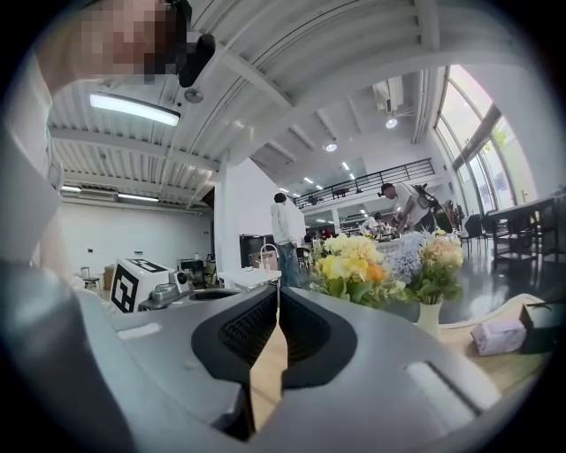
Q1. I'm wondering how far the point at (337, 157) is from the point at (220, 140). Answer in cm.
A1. 603.3 centimeters

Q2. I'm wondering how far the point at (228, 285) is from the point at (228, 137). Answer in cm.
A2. 243.5 centimeters

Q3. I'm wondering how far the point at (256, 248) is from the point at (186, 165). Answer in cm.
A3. 236.5 centimeters

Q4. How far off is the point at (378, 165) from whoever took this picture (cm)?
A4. 515.8 centimeters

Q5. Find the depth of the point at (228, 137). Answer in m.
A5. 1.937 meters

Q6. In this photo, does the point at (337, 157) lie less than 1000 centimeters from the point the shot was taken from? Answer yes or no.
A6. yes

